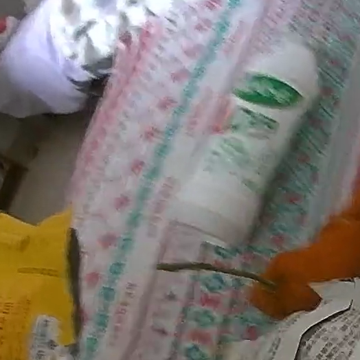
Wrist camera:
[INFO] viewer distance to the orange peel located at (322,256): 14.6 centimeters
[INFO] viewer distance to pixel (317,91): 20.3 centimeters
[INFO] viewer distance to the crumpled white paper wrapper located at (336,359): 10.1 centimeters
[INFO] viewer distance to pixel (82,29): 52.7 centimeters
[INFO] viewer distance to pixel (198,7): 38.0 centimeters
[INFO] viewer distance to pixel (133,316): 23.5 centimeters
